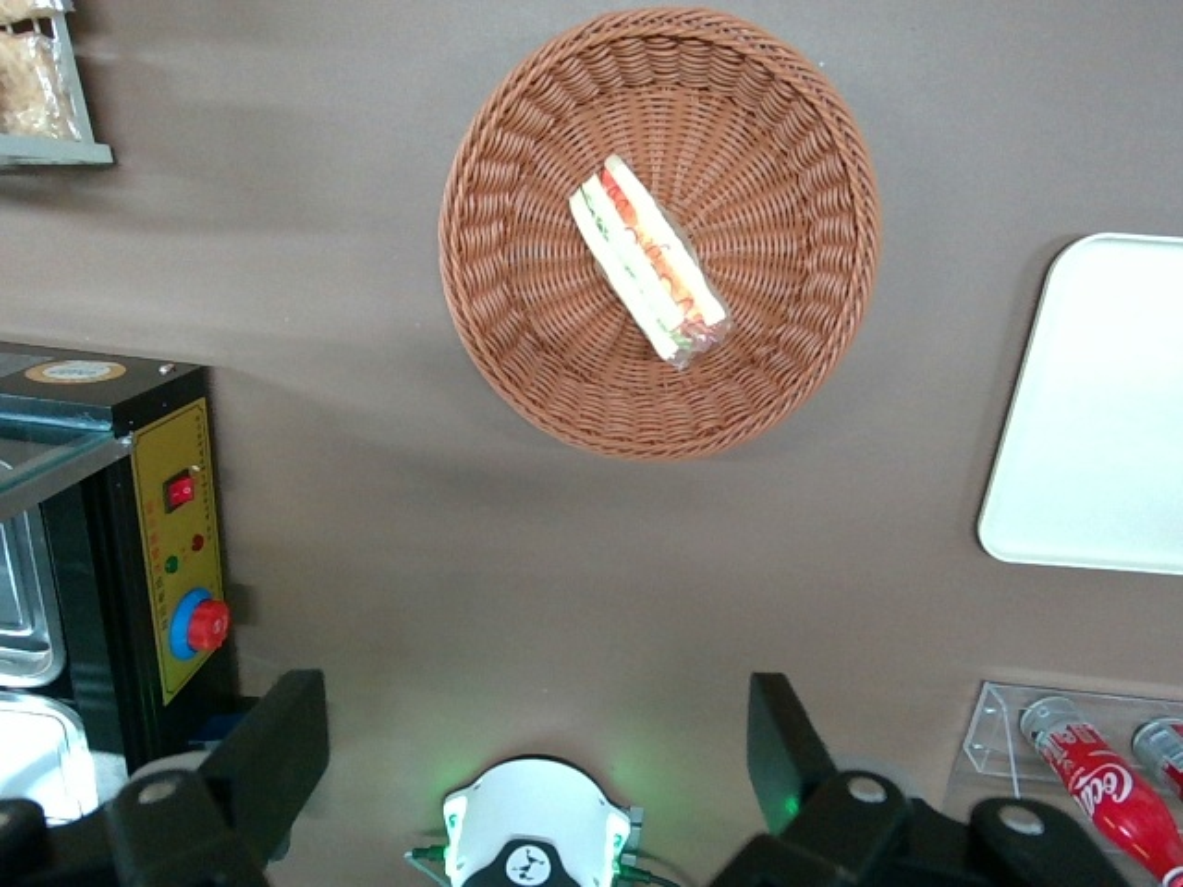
Q1. Could you tell me whether the sandwich near column 644, row 257 would fit into a gap 23 millimetres wide? Reply YES or NO.
A1. NO

Q2. Along the viewing direction, how far away is the yellow control panel near column 176, row 557? Give it in millimeters. Use a full sentence.
A2. From where the picture was taken, the yellow control panel near column 176, row 557 is about 549 millimetres away.

Q3. Need the closer of the sandwich near column 644, row 257 and the cream tray near column 1109, row 405 to the camera. Use a full sentence.
A3. In this photo, of the sandwich near column 644, row 257 and the cream tray near column 1109, row 405, the one closer to the camera is the sandwich.

Q4. Work out how far the round reddish-brown wicker basket near column 500, row 352 is from the sandwich near column 644, row 257. Give it in millimeters. Use a full sentence.
A4. The direct distance between the round reddish-brown wicker basket near column 500, row 352 and the sandwich near column 644, row 257 works out to 132 millimetres.

